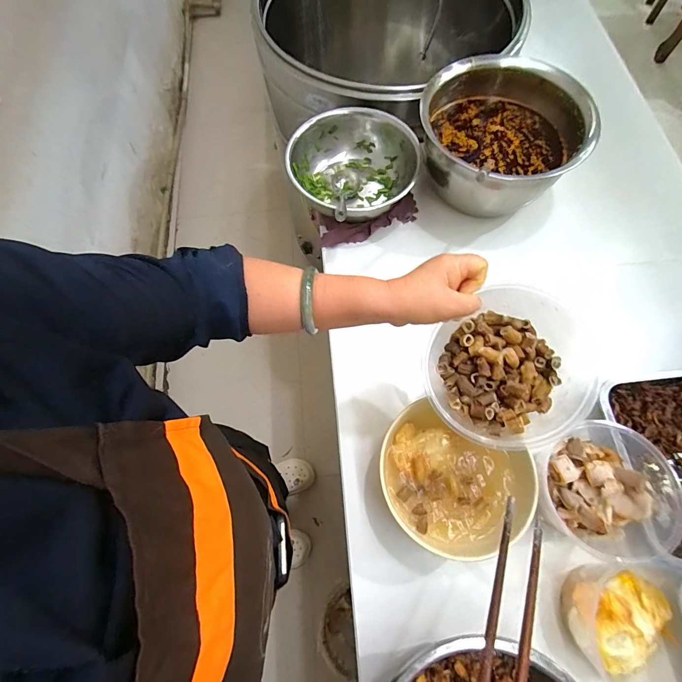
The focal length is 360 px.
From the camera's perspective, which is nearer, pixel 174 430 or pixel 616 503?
pixel 174 430

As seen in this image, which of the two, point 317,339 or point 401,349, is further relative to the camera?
point 317,339

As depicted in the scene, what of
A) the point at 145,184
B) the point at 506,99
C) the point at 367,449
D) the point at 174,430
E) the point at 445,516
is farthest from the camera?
the point at 145,184

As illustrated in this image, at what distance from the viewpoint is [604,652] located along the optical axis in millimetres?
442

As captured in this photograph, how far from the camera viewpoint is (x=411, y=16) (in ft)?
3.581

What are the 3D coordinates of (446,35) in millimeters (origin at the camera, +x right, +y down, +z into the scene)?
(327, -949, 1116)

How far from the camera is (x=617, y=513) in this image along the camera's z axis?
498mm

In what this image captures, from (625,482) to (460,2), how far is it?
1295 mm

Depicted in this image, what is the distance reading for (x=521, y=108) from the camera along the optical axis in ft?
2.419

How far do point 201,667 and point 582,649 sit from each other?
52.1cm

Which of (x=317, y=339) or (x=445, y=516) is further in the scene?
(x=317, y=339)

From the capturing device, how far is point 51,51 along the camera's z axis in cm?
101.8

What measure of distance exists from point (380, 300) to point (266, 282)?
116mm

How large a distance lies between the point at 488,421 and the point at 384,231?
47.3 centimetres

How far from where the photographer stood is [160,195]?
1.627m

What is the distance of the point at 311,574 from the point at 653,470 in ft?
3.438

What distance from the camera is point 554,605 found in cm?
50.6

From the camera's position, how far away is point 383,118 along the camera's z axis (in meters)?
0.736

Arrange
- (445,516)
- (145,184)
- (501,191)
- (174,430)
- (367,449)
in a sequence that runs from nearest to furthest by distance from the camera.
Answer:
1. (174,430)
2. (445,516)
3. (367,449)
4. (501,191)
5. (145,184)

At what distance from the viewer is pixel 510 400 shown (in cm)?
39.2

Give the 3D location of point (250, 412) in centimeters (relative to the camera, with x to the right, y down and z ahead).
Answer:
(-36.0, 28.4, 143.1)

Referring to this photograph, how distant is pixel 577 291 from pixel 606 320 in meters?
0.075

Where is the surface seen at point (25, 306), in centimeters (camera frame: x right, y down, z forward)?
(-15.9, -1.7, 18.1)
